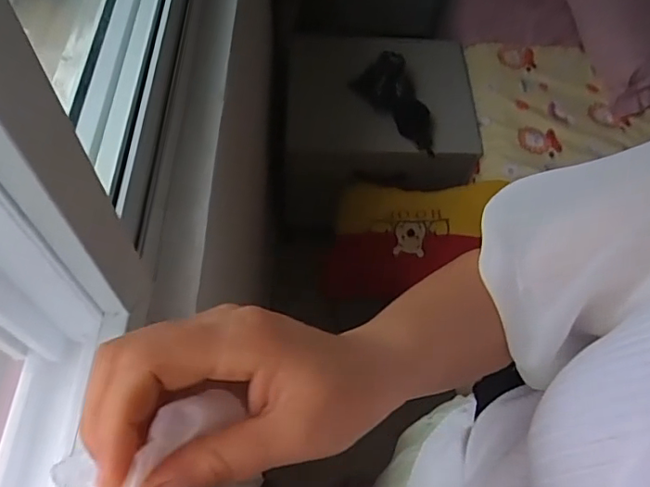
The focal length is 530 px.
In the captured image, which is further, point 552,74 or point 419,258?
point 552,74

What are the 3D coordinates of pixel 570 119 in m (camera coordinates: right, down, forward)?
(0.589, -0.297, 1.264)

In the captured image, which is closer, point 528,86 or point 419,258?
point 419,258

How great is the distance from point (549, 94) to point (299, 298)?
0.84 m

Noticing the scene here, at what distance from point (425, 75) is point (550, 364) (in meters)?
1.07

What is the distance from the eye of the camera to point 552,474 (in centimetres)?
25.1

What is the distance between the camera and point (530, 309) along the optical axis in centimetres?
35.4

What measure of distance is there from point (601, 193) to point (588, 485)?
200 millimetres

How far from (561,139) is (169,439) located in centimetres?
128.2

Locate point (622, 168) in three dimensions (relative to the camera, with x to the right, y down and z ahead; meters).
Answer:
(0.197, -0.050, 0.350)

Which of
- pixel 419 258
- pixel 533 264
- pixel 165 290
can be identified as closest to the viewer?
pixel 533 264

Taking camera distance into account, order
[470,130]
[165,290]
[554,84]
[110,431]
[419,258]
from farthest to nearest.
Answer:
1. [554,84]
2. [470,130]
3. [419,258]
4. [165,290]
5. [110,431]

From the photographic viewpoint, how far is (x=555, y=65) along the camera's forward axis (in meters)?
1.44

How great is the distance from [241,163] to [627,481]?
1.12m

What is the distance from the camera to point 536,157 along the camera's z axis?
1.24 metres

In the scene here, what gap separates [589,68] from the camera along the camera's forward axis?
4.774ft

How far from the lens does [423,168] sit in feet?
4.17

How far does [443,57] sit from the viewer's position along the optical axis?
52.23 inches

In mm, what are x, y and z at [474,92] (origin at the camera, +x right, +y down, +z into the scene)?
(372, -377, 1313)

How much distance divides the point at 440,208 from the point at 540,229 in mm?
805

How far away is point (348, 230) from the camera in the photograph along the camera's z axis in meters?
1.24

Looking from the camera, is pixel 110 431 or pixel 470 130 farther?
pixel 470 130

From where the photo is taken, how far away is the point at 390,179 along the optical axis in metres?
1.28
